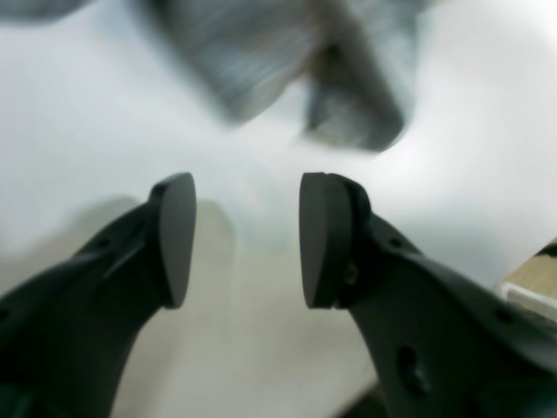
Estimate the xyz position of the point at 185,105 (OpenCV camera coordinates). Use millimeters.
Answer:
(-54, -60, 180)

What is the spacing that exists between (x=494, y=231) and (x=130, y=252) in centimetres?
24.7

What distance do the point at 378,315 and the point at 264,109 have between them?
14.8 cm

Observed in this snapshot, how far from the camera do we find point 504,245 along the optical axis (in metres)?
0.234

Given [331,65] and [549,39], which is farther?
[549,39]

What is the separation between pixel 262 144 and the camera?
18.9 centimetres

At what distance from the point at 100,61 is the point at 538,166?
0.326m

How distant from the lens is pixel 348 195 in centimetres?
9.1

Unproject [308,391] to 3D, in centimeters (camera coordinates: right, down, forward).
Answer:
(1.5, 9.4, 16.3)

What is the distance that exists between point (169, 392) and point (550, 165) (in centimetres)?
32.2

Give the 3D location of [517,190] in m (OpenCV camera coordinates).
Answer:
(0.182, -0.014, 0.253)

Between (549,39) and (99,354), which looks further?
(549,39)

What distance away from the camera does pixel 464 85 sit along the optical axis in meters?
0.262

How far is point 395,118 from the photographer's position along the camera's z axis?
214 mm

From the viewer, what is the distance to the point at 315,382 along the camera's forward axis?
0.165 metres

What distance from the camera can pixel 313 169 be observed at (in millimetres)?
196

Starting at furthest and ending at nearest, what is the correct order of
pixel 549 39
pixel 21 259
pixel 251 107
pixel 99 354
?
pixel 549 39, pixel 251 107, pixel 21 259, pixel 99 354

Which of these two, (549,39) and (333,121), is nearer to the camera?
(333,121)

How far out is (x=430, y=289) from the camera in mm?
67

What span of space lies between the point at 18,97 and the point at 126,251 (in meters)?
0.143

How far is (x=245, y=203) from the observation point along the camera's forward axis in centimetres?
17.7

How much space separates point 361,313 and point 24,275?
0.483 ft

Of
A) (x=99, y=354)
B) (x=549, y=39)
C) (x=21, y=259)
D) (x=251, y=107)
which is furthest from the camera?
(x=549, y=39)
